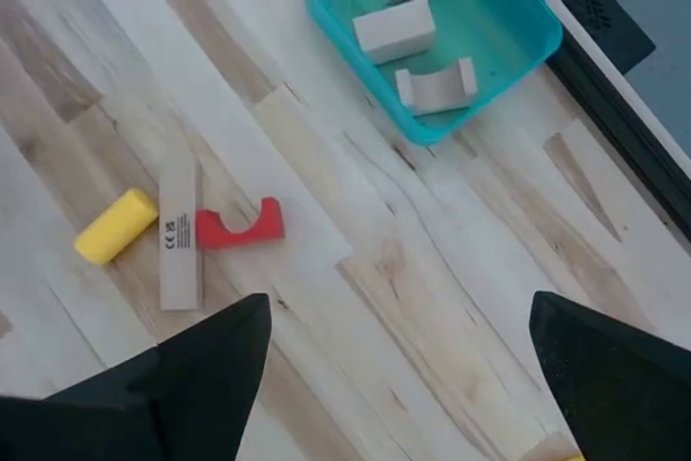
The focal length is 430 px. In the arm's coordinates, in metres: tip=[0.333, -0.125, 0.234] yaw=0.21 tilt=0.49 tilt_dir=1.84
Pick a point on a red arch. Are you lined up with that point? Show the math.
Red arch: at (241, 238)
Where the gripper would land: (382, 300)
Gap right in the picture ≈ -0.109 m
Gap up in the picture ≈ 0.047 m
Picture right, in the arm's axes = (cos(yaw), sin(yaw)) = (cos(0.21), sin(0.21)) = (0.978, 0.208)
Picture up, in the arm's axes = (-sin(yaw), cos(yaw)) = (-0.208, 0.978)
Move = gap right × picture right + gap up × picture up = -0.109 × (0.978, 0.208) + 0.047 × (-0.208, 0.978) = (-0.116, 0.023) m
Target = tip + move = (0.333, -0.125) + (-0.116, 0.023) = (0.217, -0.102) m
Distance to move = √((-0.116)² + 0.023²) = 0.118 m
Lined up (within 0.02 m)? 0.118 ≥ 0.02, so no
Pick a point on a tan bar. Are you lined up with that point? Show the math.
Tan bar: at (179, 237)
Where the gripper would land: (382, 300)
Gap right in the picture ≈ -0.162 m
Gap up in the picture ≈ 0.050 m
Picture right, in the arm's axes = (cos(yaw), sin(yaw)) = (cos(0.21), sin(0.21)) = (0.978, 0.208)
Picture up, in the arm's axes = (-sin(yaw), cos(yaw)) = (-0.208, 0.978)
Move = gap right × picture right + gap up × picture up = -0.162 × (0.978, 0.208) + 0.050 × (-0.208, 0.978) = (-0.169, 0.015) m
Target = tip + move = (0.333, -0.125) + (-0.169, 0.015) = (0.164, -0.110) m
Distance to move = √((-0.169)² + 0.015²) = 0.170 m
Lined up (within 0.02 m)? 0.170 ≥ 0.02, so no
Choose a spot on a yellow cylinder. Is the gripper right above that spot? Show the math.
Yellow cylinder: at (116, 226)
Where the gripper would land: (382, 300)
Gap right in the picture ≈ -0.208 m
Gap up in the picture ≈ 0.057 m
Picture right, in the arm's axes = (cos(yaw), sin(yaw)) = (cos(0.21), sin(0.21)) = (0.978, 0.208)
Picture up, in the arm's axes = (-sin(yaw), cos(yaw)) = (-0.208, 0.978)
Move = gap right × picture right + gap up × picture up = -0.208 × (0.978, 0.208) + 0.057 × (-0.208, 0.978) = (-0.215, 0.012) m
Target = tip + move = (0.333, -0.125) + (-0.215, 0.012) = (0.118, -0.113) m
Distance to move = √((-0.215)² + 0.012²) = 0.215 m
Lined up (within 0.02 m)? 0.215 ≥ 0.02, so no
